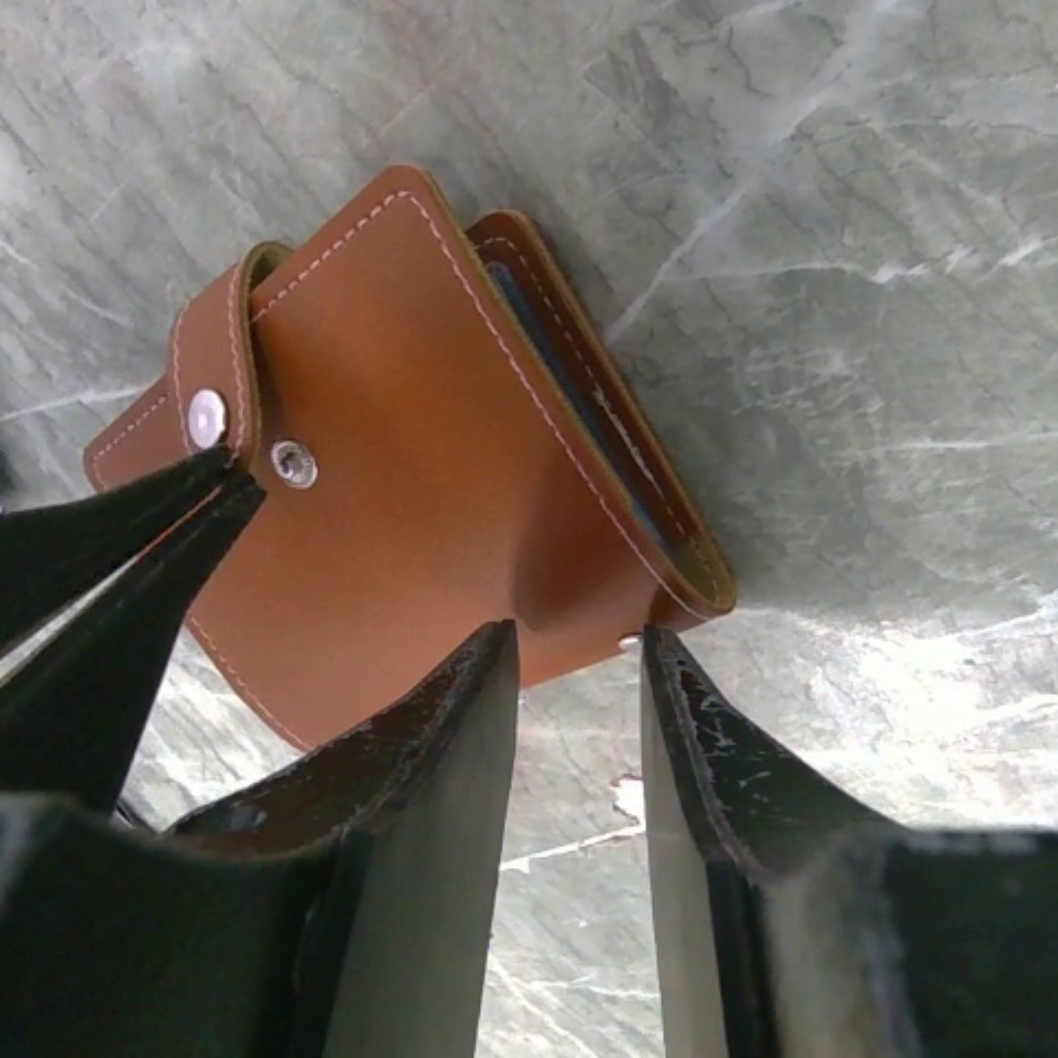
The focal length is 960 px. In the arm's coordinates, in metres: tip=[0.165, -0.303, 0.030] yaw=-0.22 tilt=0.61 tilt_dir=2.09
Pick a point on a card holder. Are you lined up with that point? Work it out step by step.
Card holder: pixel (389, 351)
Where the gripper would land if lowered straight down: (594, 629)
Gap right in the image ≈ -0.031 m
Gap up in the image ≈ 0.043 m
Image right, in the arm's axes = (cos(yaw), sin(yaw)) = (cos(-0.22), sin(-0.22)) = (0.976, -0.218)
Image up, in the arm's axes = (-sin(yaw), cos(yaw)) = (0.218, 0.976)
Move = gap right × image right + gap up × image up = -0.031 × (0.976, -0.218) + 0.043 × (0.218, 0.976) = (-0.021, 0.049) m
Target = tip + move = (0.165, -0.303) + (-0.021, 0.049) = (0.144, -0.254) m
Length of the move = √((-0.021)² + 0.049²) = 0.053 m
Lined up (within 0.02 m)? 0.053 ≥ 0.02, so no
